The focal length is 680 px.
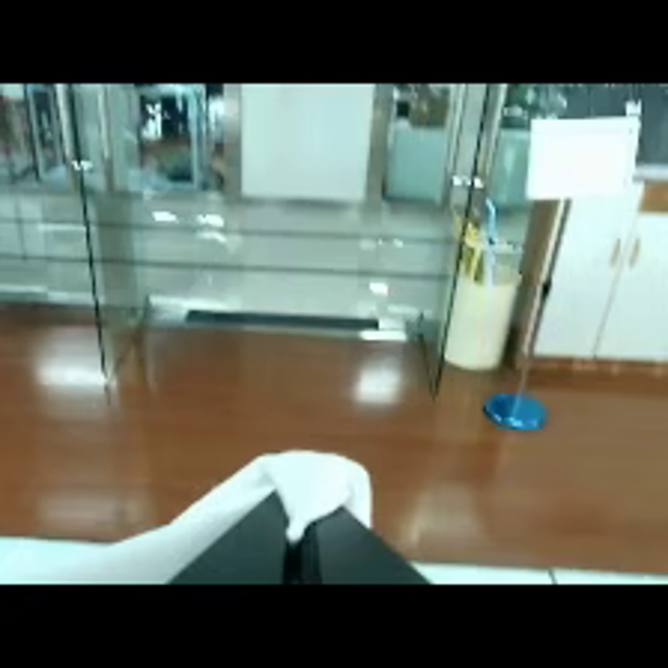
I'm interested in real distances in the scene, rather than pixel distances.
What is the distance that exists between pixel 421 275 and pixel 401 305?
6.36 inches

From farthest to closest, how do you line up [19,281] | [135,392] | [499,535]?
1. [19,281]
2. [135,392]
3. [499,535]

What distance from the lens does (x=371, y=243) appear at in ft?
9.264

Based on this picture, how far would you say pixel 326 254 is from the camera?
2866 mm

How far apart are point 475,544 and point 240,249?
166.8 centimetres

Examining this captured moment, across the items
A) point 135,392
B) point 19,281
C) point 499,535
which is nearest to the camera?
point 499,535

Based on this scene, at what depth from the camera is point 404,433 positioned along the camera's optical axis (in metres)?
2.120

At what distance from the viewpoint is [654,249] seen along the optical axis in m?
2.457

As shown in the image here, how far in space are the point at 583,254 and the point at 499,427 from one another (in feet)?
2.610

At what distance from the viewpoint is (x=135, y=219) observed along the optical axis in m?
2.806

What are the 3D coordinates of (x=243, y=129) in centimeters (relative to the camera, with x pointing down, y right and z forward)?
(-92.7, -17.9, 260.9)

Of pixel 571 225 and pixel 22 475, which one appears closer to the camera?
pixel 22 475

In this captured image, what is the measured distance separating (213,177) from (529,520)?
5.776ft

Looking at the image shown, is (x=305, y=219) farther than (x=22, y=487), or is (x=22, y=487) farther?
(x=305, y=219)

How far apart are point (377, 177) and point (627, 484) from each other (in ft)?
4.743

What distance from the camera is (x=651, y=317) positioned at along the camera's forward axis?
8.507 ft

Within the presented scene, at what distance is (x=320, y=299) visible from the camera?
2958mm

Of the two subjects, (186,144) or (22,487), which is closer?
(22,487)

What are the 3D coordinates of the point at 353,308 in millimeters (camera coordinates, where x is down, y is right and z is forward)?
(-277, 276, 2968)

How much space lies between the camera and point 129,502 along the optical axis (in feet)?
5.835

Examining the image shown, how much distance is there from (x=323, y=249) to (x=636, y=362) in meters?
1.306

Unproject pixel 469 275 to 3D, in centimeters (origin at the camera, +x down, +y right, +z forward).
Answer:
(-36.1, 67.1, 255.3)

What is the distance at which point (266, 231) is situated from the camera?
2833 millimetres
